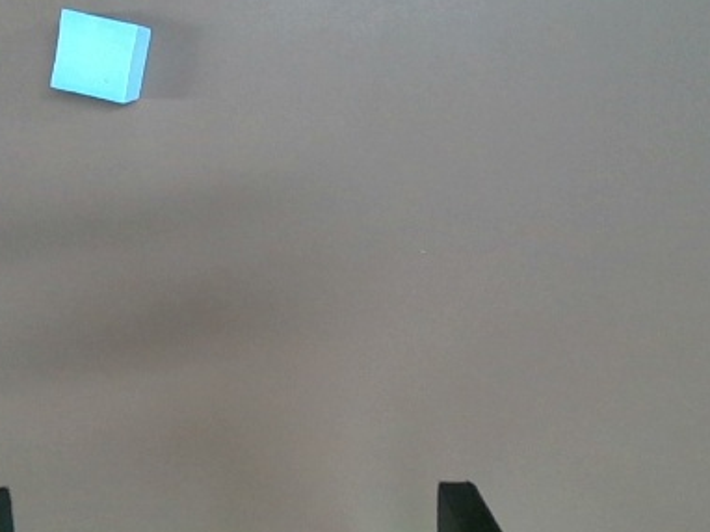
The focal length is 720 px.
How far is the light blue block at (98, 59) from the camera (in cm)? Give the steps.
Actual span ≈ 6.0 cm
Edges: (91, 95), (108, 18)
Apparent span = √((108 − 91)² + (95 − 18)²) = 79 px
Distance from the camera = focal length × actual span ÷ apparent span = 720 × 6.0 ÷ 79 = 54.7 cm
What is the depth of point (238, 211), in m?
0.644
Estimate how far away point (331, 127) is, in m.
0.627
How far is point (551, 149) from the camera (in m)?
0.630
